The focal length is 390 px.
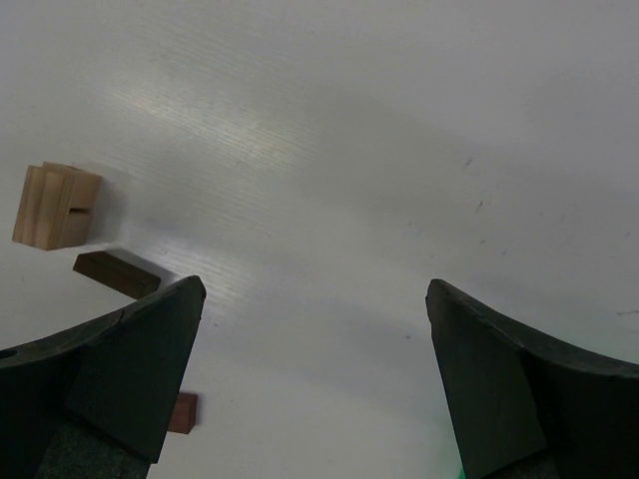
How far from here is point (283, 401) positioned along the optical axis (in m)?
0.337

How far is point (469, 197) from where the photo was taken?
31.8 cm

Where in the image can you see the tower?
(56, 205)

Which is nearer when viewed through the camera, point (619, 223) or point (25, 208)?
point (25, 208)

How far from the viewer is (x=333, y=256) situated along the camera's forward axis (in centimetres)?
32.6

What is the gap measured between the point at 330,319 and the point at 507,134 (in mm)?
209

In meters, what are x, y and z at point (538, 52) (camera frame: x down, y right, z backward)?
(-0.147, 0.167, -0.307)

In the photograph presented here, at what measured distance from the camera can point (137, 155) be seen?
0.329m

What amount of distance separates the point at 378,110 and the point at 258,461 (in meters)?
0.318

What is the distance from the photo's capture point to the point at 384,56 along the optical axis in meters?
0.313

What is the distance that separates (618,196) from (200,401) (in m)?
0.389

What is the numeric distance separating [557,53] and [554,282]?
0.601 ft

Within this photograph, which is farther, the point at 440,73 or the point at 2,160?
the point at 2,160

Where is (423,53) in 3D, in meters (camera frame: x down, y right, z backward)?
(-0.147, 0.077, -0.312)

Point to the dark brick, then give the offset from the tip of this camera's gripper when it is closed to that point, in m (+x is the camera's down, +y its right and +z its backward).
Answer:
(116, 274), offset (0.011, -0.161, -0.158)

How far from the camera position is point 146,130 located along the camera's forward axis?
0.327 m

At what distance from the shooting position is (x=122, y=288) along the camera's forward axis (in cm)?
30.7

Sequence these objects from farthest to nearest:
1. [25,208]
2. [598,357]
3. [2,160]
[2,160] > [25,208] > [598,357]

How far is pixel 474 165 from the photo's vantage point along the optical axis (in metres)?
0.316
